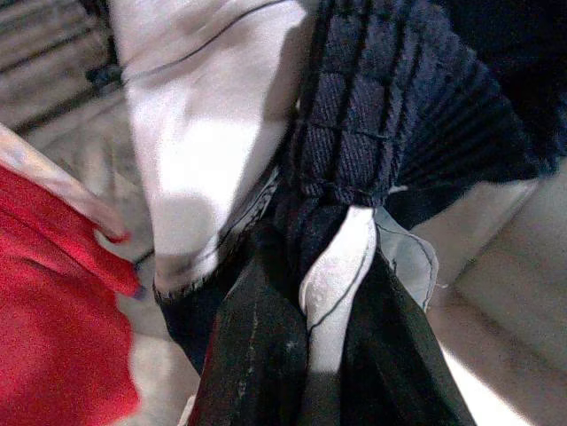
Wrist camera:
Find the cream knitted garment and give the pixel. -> No cream knitted garment in view, so I can't say.
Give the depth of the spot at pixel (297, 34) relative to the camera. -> 71 millimetres
